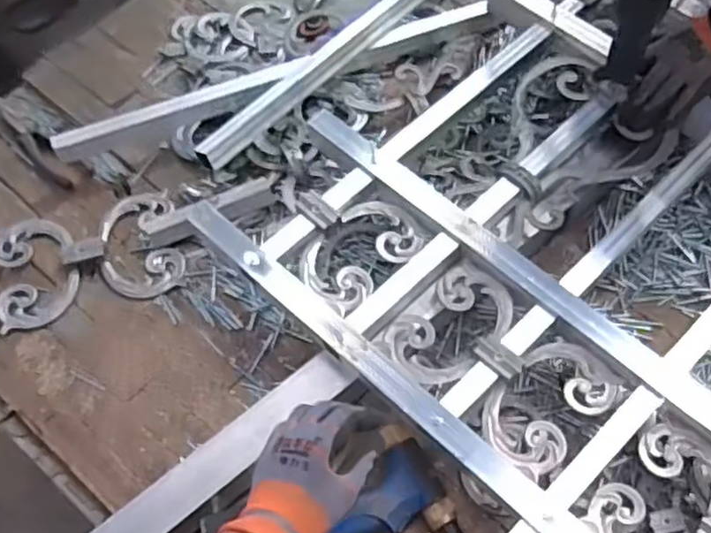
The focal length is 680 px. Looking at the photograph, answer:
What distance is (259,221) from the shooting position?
35.59 inches

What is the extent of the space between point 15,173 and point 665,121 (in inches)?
33.12

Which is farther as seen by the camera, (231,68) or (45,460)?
(231,68)

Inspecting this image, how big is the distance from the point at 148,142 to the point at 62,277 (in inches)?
8.44

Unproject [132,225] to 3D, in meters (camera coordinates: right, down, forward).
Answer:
(-0.276, -0.044, 0.913)

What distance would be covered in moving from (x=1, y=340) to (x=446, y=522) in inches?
22.50

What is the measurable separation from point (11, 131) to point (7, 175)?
68 mm

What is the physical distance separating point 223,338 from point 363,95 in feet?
1.248

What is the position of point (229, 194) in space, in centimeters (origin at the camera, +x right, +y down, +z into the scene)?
(-15.4, -8.4, 90.1)

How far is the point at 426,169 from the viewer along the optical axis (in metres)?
0.905

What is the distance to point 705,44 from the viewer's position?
32.29 inches

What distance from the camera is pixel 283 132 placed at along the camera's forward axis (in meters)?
0.948

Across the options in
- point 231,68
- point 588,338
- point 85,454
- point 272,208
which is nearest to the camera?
point 588,338

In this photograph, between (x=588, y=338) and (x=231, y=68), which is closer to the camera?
(x=588, y=338)

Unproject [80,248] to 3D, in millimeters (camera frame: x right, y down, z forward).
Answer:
(-333, -14, 891)

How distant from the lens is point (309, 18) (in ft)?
3.490

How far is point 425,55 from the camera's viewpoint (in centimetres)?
101.4

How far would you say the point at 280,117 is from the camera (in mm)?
925

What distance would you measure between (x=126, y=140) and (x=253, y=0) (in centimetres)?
30.6

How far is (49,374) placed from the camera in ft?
2.702

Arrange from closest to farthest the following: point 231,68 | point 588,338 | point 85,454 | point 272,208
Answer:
point 588,338 → point 85,454 → point 272,208 → point 231,68

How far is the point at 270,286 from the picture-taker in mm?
754
